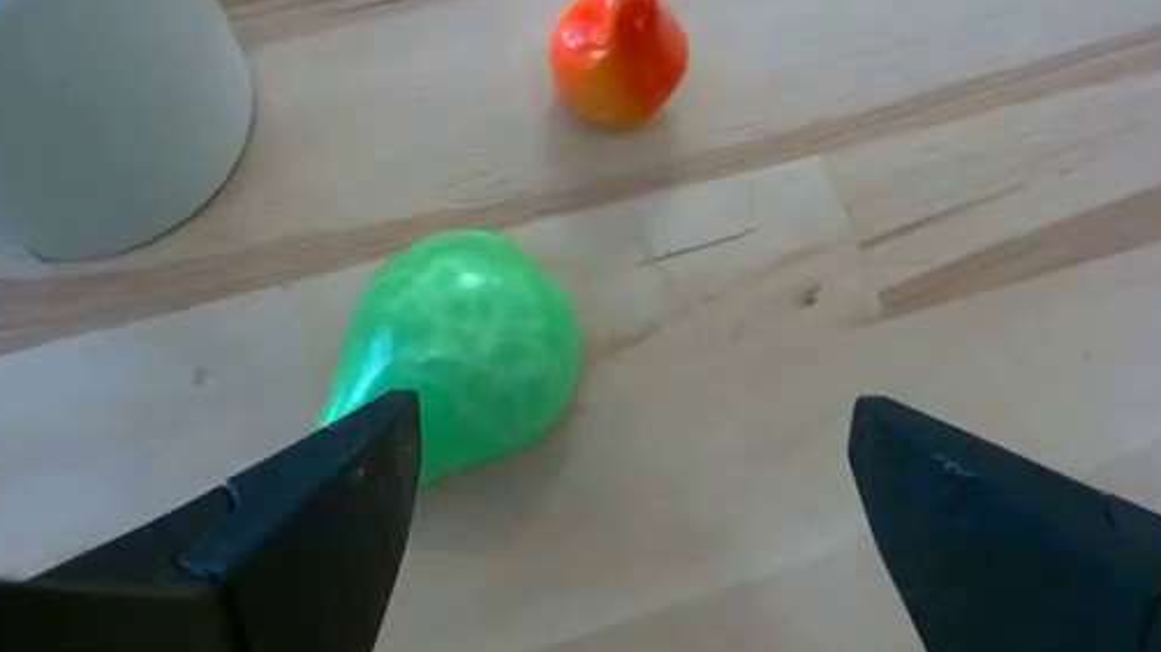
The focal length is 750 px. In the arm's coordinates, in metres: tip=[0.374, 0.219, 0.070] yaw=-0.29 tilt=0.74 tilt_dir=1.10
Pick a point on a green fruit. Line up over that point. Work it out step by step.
Green fruit: pixel (456, 354)
Spot straight below the gripper: (573, 488)
Error right in the image ~ -0.026 m
Error up in the image ~ 0.023 m
Image right, in the arm's axes = (cos(yaw), sin(yaw)) = (cos(-0.29), sin(-0.29)) = (0.958, -0.286)
Image up, in the arm's axes = (-sin(yaw), cos(yaw)) = (0.286, 0.958)
Move = error right * image right + error up * image up = -0.026 * (0.958, -0.286) + 0.023 * (0.286, 0.958) = (-0.018, 0.029) m
Goal = tip + move = (0.374, 0.219) + (-0.018, 0.029) = (0.356, 0.248) m
Length of the move = sqrt((-0.018)**2 + 0.029**2) = 0.034 m
Already lined up (within 0.02 m)? 0.034 >= 0.02, so no
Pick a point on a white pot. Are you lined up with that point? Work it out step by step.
White pot: pixel (40, 82)
Spot straight below the gripper: (573, 488)
Error right in the image ~ -0.091 m
Error up in the image ~ 0.051 m
Image right, in the arm's axes = (cos(yaw), sin(yaw)) = (cos(-0.29), sin(-0.29)) = (0.958, -0.286)
Image up, in the arm's axes = (-sin(yaw), cos(yaw)) = (0.286, 0.958)
Move = error right * image right + error up * image up = -0.091 * (0.958, -0.286) + 0.051 * (0.286, 0.958) = (-0.073, 0.075) m
Goal = tip + move = (0.374, 0.219) + (-0.073, 0.075) = (0.301, 0.294) m
Length of the move = sqrt((-0.073)**2 + 0.075**2) = 0.105 m
Lined up (within 0.02 m)? 0.105 >= 0.02, so no
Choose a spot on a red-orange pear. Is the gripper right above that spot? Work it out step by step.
Red-orange pear: pixel (620, 54)
Spot straight below the gripper: (573, 488)
Error right in the image ~ 0.006 m
Error up in the image ~ 0.085 m
Image right, in the arm's axes = (cos(yaw), sin(yaw)) = (cos(-0.29), sin(-0.29)) = (0.958, -0.286)
Image up, in the arm's axes = (-sin(yaw), cos(yaw)) = (0.286, 0.958)
Move = error right * image right + error up * image up = 0.006 * (0.958, -0.286) + 0.085 * (0.286, 0.958) = (0.030, 0.080) m
Goal = tip + move = (0.374, 0.219) + (0.030, 0.080) = (0.404, 0.299) m
Length of the move = sqrt(0.030**2 + 0.080**2) = 0.085 m
Lined up (within 0.02 m)? 0.085 >= 0.02, so no
